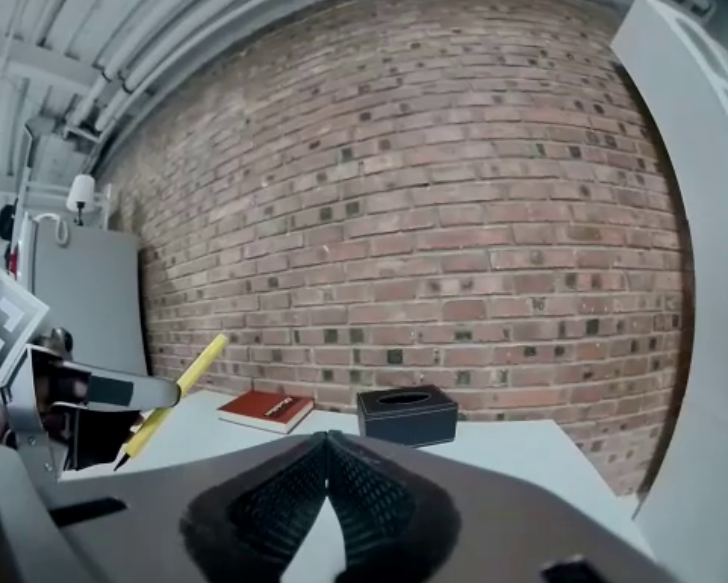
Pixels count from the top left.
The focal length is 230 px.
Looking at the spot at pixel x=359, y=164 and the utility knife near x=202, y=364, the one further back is the spot at pixel x=359, y=164.
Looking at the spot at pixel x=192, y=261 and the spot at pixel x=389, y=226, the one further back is the spot at pixel x=192, y=261.
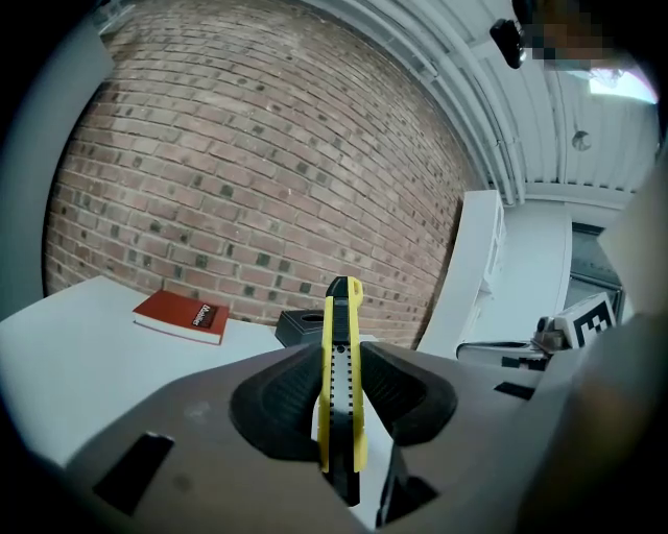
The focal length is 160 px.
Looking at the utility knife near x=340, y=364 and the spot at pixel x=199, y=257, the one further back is the spot at pixel x=199, y=257.
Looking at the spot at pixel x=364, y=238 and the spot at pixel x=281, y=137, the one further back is the spot at pixel x=364, y=238.
